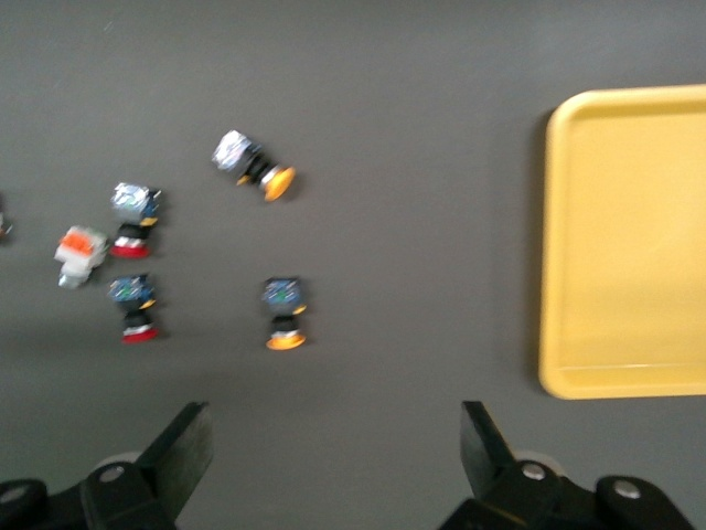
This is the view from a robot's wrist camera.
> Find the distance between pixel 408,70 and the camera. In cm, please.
About 44.7 cm.
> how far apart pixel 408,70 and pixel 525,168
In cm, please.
That's roughly 16.4 cm.
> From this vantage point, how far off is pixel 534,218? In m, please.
About 0.472 m.
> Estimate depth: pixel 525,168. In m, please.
The depth is 0.462 m.
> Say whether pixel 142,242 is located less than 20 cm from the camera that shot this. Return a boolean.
false
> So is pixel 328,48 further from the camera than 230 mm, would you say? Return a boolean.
true
